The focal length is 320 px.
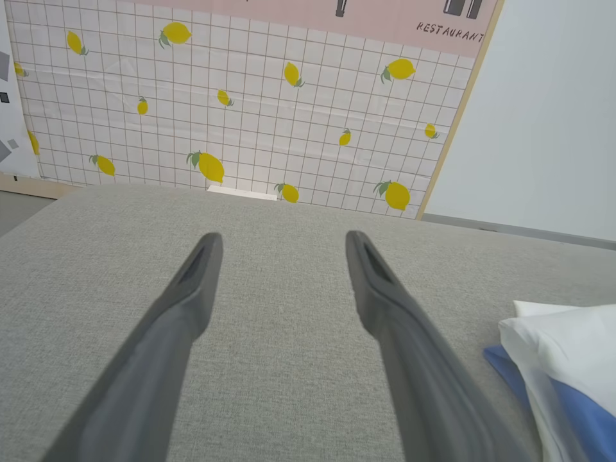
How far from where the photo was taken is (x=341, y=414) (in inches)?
8.79

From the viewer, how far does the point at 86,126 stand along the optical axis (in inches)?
34.33

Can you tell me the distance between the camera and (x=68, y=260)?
29.9 centimetres

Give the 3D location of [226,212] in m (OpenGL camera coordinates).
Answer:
(-0.114, 0.026, -0.429)

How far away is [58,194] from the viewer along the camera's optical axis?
38.01 inches

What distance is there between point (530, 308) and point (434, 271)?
3.99 inches

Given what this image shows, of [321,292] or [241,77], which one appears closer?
[321,292]

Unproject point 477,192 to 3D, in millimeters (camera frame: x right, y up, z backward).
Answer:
(619, 143, -1232)

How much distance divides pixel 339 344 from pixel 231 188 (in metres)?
0.806

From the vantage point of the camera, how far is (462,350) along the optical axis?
290 millimetres

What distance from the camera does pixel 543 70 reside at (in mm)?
1019

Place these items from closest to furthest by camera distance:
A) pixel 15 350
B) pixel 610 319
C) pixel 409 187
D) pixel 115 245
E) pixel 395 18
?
pixel 15 350 → pixel 610 319 → pixel 115 245 → pixel 395 18 → pixel 409 187

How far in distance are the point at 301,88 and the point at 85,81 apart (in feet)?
2.006

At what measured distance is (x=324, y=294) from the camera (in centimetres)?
31.6

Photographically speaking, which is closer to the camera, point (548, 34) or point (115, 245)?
point (115, 245)

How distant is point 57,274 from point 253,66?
28.79 inches

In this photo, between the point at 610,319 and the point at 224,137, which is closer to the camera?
the point at 610,319

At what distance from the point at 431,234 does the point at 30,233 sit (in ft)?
1.691

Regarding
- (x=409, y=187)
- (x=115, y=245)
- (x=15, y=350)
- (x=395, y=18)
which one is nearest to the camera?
(x=15, y=350)

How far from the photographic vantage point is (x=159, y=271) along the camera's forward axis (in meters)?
0.305

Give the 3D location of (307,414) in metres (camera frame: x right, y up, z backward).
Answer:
(-0.001, -0.125, -0.218)

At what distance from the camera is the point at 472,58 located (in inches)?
33.23

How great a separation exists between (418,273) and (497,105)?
3.155 feet
